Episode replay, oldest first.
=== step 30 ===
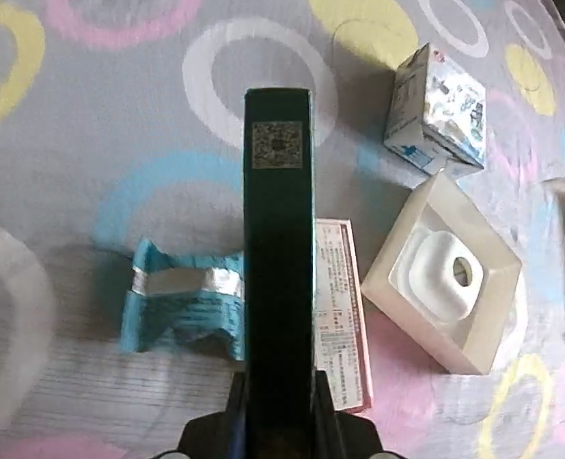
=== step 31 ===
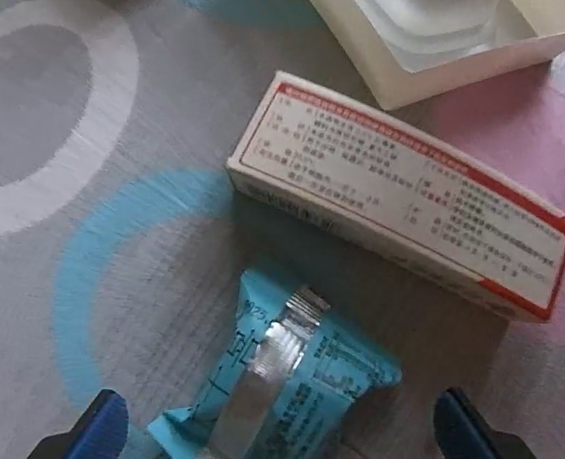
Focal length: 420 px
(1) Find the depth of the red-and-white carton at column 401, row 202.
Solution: 104mm
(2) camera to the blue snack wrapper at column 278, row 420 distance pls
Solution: 96mm
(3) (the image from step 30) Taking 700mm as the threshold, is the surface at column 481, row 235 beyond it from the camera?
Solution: nope
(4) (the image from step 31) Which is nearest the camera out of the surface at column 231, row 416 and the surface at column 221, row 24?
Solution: the surface at column 231, row 416
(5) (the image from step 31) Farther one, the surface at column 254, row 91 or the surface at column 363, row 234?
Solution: the surface at column 254, row 91
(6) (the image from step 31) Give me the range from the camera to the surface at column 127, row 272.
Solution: 123mm
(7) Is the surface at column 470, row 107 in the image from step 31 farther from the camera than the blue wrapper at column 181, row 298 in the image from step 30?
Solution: nope
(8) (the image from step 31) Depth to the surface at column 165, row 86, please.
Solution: 136mm
